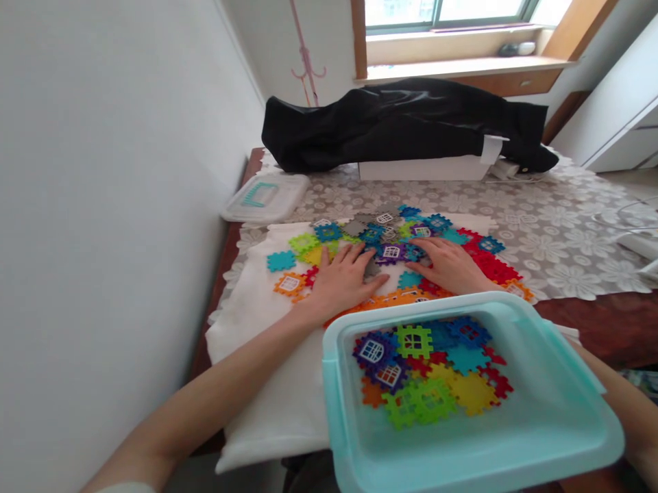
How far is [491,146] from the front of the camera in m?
0.416

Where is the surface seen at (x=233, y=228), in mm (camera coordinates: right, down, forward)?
(-227, -60, 574)

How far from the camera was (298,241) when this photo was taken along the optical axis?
46.5 cm

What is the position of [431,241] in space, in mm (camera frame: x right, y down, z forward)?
(184, -13, 366)

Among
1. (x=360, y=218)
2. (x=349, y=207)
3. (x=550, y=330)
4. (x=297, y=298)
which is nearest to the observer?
(x=550, y=330)

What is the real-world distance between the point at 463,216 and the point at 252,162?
28.13 inches

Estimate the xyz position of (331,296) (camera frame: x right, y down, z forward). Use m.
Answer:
(0.006, 0.101, 0.338)

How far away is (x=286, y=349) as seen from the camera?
30.7 centimetres

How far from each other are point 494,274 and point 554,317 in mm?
124

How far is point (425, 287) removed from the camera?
0.366 m

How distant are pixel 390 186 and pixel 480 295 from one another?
0.465 metres

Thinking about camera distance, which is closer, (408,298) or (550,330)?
(550,330)

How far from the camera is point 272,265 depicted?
0.443m

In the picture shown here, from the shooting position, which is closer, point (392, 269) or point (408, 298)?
point (408, 298)

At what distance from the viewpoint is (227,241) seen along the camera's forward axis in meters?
0.545

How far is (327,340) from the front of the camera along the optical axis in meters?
0.237

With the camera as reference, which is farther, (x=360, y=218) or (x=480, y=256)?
(x=360, y=218)

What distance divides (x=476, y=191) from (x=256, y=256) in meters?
0.581

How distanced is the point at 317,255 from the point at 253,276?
0.129 metres

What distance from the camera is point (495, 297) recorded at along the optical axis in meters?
0.228

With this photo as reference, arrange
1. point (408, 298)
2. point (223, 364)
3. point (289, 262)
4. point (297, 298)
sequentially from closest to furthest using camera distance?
point (223, 364), point (408, 298), point (297, 298), point (289, 262)

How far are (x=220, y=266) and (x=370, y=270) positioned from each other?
31.4 centimetres

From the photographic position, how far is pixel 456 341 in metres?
0.283
